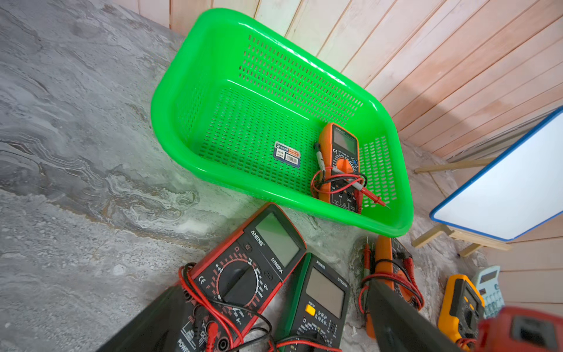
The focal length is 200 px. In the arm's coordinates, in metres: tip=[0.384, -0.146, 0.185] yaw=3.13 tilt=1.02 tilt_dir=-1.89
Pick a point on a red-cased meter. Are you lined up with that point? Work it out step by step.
Red-cased meter: pixel (241, 274)
Spot straight below the gripper: (219, 291)
Offset right in the picture ≈ 0.023 m
Offset up in the picture ≈ 0.015 m
Picture right, in the arm's axes = (cos(yaw), sin(yaw)) = (cos(3.13), sin(3.13)) = (-1.000, 0.012)
Picture up, in the arm's axes = (-sin(yaw), cos(yaw)) = (-0.012, -1.000)
Move = offset right × picture right + offset up × picture up = 0.023 × (-1.000, 0.012) + 0.015 × (-0.012, -1.000) = (-0.023, -0.015) m
Goal = tip + move = (0.384, -0.146) + (-0.023, -0.015) = (0.361, -0.161) m
Distance to move = √((-0.023)² + (-0.015)²) = 0.027 m
Lined up (within 0.02 m)? 0.027 ≥ 0.02, so no
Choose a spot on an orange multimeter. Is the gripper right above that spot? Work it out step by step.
Orange multimeter: pixel (339, 143)
Spot straight below the gripper: (219, 291)
Offset right in the picture ≈ 0.188 m
Offset up in the picture ≈ 0.226 m
Picture right, in the arm's axes = (cos(yaw), sin(yaw)) = (cos(3.13), sin(3.13)) = (-1.000, 0.012)
Picture up, in the arm's axes = (-sin(yaw), cos(yaw)) = (-0.012, -1.000)
Move = offset right × picture right + offset up × picture up = 0.188 × (-1.000, 0.012) + 0.226 × (-0.012, -1.000) = (-0.191, -0.224) m
Goal = tip + move = (0.384, -0.146) + (-0.191, -0.224) = (0.193, -0.370) m
Distance to move = √((-0.191)² + (-0.224)²) = 0.294 m
Lined up (within 0.02 m)? 0.294 ≥ 0.02, so no
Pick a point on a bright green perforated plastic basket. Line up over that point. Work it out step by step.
Bright green perforated plastic basket: pixel (245, 93)
Spot straight below the gripper: (219, 291)
Offset right in the picture ≈ 0.013 m
Offset up in the picture ≈ 0.306 m
Picture right, in the arm's axes = (cos(yaw), sin(yaw)) = (cos(3.13), sin(3.13)) = (-1.000, 0.012)
Picture up, in the arm's axes = (-sin(yaw), cos(yaw)) = (-0.012, -1.000)
Move = offset right × picture right + offset up × picture up = 0.013 × (-1.000, 0.012) + 0.306 × (-0.012, -1.000) = (-0.017, -0.306) m
Goal = tip + move = (0.384, -0.146) + (-0.017, -0.306) = (0.367, -0.452) m
Distance to move = √((-0.017)² + (-0.306)²) = 0.306 m
Lined up to begin with (within 0.02 m)? 0.306 ≥ 0.02, so no
